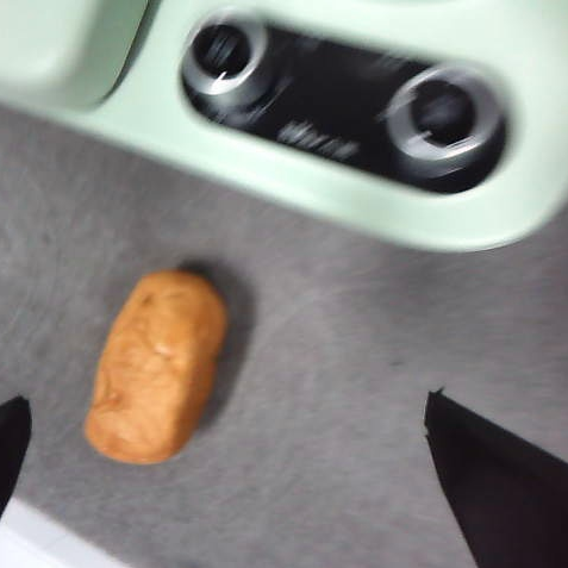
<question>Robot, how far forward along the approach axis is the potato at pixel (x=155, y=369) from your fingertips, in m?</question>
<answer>0.103 m</answer>
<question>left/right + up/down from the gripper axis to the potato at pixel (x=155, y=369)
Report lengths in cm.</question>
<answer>3.3 cm left, 4.9 cm down</answer>
